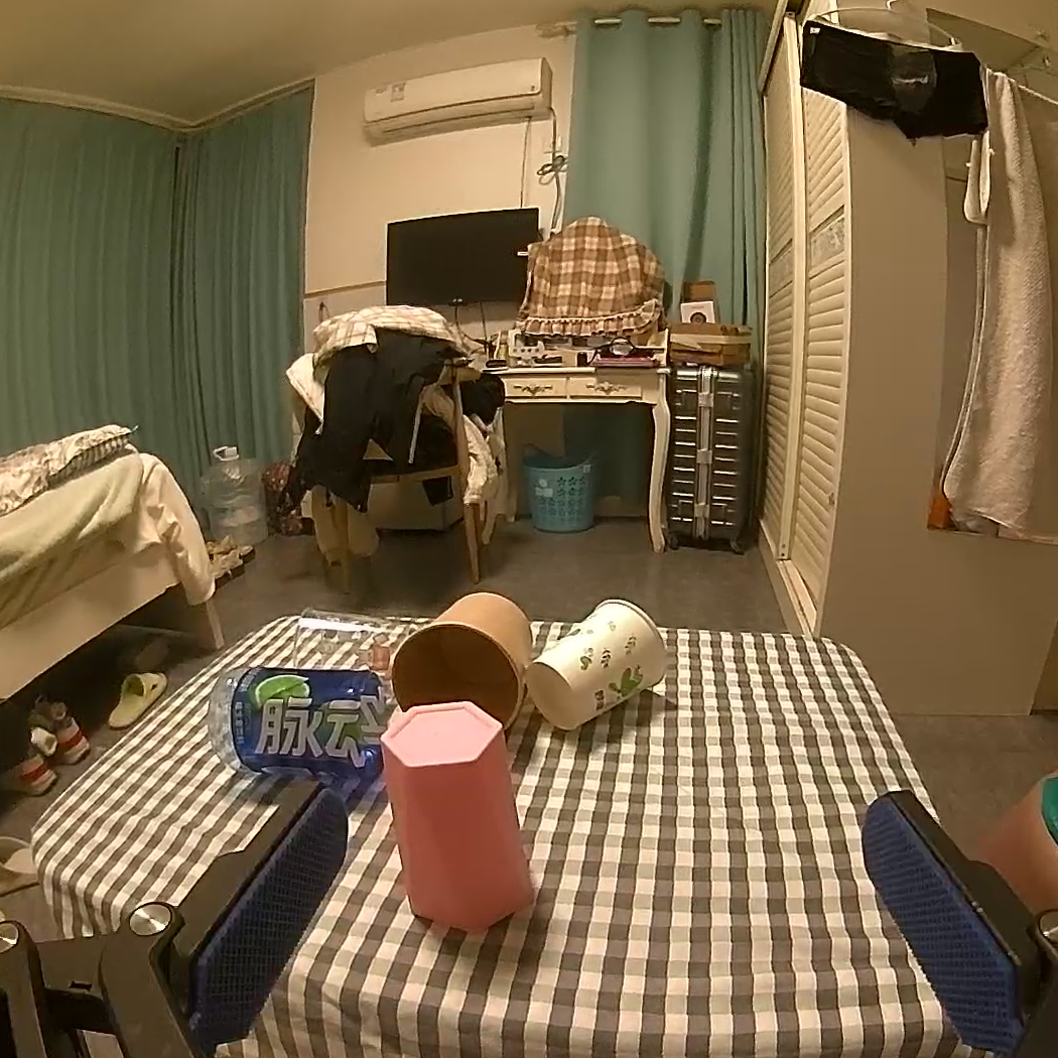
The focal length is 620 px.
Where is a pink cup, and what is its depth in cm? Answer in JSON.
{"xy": [465, 864], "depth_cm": 25.1}
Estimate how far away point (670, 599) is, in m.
1.989
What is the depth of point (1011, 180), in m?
0.802
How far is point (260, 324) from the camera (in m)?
2.781
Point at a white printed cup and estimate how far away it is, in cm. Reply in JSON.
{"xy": [616, 654], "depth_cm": 41.8}
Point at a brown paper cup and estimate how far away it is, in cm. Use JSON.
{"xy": [447, 663], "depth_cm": 43.5}
